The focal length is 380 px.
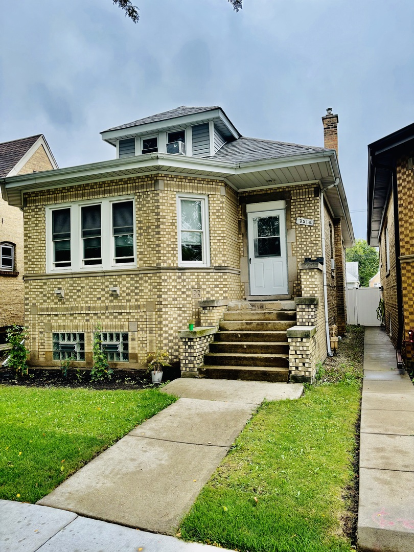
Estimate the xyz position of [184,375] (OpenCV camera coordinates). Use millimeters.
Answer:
(-414, 1860, 7148)

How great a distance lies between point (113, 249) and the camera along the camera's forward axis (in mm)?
8742

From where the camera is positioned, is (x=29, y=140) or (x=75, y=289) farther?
(x=29, y=140)

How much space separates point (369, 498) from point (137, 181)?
7236 millimetres

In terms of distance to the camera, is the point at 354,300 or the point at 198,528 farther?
the point at 354,300

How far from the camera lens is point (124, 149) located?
12836mm

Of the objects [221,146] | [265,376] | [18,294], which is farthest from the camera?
[18,294]

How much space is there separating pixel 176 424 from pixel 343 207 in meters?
9.52

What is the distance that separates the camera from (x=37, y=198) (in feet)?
30.8

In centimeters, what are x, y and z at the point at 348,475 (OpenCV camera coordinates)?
(122, 172, 332)

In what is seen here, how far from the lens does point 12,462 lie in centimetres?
375

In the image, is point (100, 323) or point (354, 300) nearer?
point (100, 323)

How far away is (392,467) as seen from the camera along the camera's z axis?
338 centimetres

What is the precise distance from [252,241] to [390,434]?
6072 mm

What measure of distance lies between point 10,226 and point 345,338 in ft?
48.7

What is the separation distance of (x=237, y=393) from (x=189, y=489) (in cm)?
287

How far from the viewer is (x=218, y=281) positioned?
28.2ft

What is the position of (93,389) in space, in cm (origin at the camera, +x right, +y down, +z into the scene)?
(-212, 212, 718)

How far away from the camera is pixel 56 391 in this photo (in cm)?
691

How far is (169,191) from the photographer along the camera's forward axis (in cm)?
831

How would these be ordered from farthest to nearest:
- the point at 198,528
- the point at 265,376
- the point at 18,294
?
the point at 18,294
the point at 265,376
the point at 198,528

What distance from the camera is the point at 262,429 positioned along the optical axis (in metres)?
4.46

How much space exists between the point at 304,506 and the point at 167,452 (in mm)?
1549
